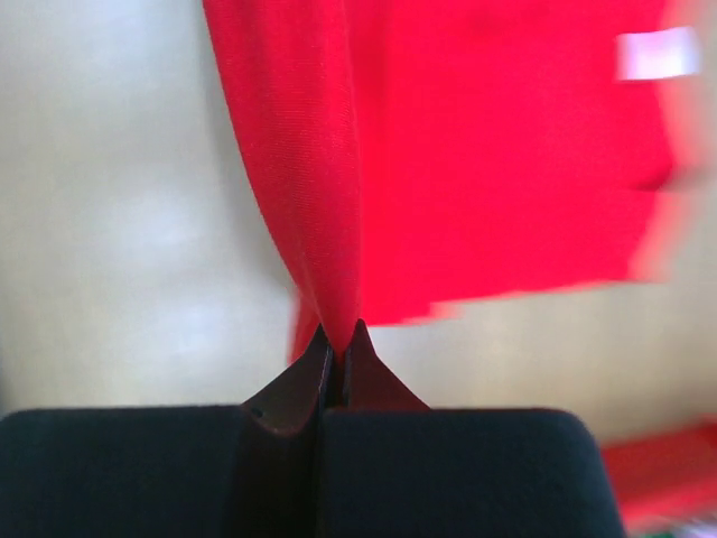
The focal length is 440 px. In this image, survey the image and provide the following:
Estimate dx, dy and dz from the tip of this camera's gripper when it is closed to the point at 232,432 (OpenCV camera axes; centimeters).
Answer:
(-0.5, -0.6, -11.2)

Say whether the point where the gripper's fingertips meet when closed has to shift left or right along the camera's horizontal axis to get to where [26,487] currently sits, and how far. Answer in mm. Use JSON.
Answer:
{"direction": "left", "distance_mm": 18}

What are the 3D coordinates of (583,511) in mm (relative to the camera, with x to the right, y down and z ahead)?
(15, 16, 29)

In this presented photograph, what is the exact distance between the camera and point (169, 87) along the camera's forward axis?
0.22 meters

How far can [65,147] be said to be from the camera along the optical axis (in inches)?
8.69

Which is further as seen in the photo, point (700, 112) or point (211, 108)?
point (700, 112)

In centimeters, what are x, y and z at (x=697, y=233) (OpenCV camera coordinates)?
(23.6, -2.6, 30.5)

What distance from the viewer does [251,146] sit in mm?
197

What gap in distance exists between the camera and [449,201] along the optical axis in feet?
0.86

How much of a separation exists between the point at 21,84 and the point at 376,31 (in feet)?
0.58

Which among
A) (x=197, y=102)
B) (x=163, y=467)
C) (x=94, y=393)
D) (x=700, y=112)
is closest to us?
(x=163, y=467)

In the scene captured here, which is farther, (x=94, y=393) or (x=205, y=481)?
(x=94, y=393)

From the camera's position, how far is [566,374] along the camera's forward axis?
317 millimetres

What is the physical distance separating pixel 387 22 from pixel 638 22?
0.496ft

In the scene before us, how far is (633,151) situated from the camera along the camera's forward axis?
0.28m

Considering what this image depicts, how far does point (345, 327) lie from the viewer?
127mm

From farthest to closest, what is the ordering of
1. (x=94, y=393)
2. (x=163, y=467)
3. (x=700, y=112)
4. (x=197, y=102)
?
1. (x=700, y=112)
2. (x=94, y=393)
3. (x=197, y=102)
4. (x=163, y=467)

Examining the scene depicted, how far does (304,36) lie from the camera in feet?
0.61

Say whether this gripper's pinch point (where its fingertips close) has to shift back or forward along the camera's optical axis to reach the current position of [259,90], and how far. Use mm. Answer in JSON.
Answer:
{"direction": "forward", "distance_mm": 37}

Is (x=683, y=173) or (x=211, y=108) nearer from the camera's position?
(x=211, y=108)

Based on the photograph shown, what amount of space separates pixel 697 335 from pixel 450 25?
291mm

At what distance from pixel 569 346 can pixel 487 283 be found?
0.09 m

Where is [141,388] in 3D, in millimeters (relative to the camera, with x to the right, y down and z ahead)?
(-132, 70, 262)

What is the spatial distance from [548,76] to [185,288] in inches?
9.50

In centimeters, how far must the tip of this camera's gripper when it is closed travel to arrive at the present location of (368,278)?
11.2

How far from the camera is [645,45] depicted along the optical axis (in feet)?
0.85

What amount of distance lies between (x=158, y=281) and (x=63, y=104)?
0.10 metres
